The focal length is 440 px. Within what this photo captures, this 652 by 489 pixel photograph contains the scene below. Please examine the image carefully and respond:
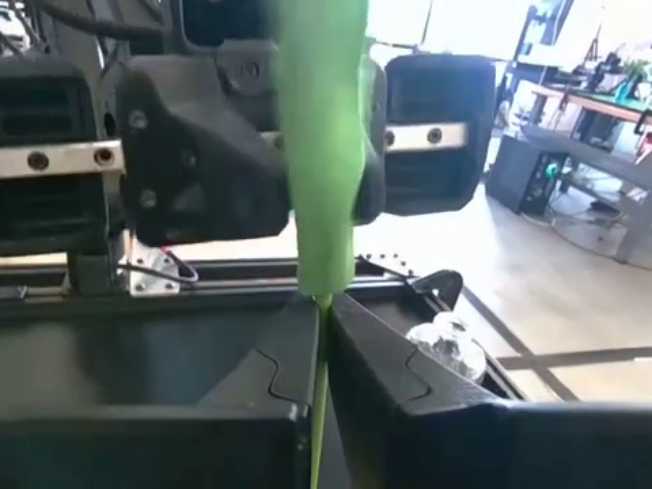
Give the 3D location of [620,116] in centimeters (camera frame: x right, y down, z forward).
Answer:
(176.6, -77.6, 279.4)

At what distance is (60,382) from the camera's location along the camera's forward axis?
35.3 centimetres

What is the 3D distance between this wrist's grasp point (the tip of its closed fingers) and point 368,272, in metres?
0.46

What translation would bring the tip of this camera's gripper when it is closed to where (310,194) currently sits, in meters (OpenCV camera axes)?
(-0.004, -0.027, -0.021)

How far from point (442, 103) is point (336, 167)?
0.11m

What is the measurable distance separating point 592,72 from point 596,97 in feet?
1.21

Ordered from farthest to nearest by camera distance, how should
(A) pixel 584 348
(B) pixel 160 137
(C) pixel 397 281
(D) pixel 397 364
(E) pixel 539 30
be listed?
(E) pixel 539 30, (A) pixel 584 348, (C) pixel 397 281, (B) pixel 160 137, (D) pixel 397 364

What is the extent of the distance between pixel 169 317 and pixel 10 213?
0.33 meters

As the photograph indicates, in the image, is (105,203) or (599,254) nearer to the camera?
(105,203)

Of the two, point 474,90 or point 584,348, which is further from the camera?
point 584,348

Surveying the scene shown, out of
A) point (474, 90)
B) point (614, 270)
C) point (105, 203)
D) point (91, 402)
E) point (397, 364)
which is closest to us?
point (397, 364)

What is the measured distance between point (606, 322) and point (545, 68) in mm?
2237

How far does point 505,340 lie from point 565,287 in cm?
71.3

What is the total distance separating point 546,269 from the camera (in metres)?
2.56

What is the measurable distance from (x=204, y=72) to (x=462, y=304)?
2113 millimetres

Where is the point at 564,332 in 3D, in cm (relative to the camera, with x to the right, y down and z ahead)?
(104.5, 38.6, 203.5)

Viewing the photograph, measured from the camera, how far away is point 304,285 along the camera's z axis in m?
0.10

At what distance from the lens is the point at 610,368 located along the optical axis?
185.3cm

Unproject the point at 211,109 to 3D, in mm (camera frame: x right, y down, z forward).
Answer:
(-35, -41, 129)

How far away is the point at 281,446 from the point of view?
3.4cm

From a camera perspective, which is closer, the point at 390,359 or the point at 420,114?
the point at 390,359

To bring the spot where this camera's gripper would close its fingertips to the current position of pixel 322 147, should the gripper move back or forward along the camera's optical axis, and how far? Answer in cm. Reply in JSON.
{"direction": "back", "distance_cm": 2.5}

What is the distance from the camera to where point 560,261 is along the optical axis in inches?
105.32

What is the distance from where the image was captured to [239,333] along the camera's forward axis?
0.45m

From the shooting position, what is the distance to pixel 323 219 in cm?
9.1

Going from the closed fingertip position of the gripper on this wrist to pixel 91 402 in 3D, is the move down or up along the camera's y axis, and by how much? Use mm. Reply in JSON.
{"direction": "down", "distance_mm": 111}

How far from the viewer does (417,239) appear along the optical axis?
2682 mm
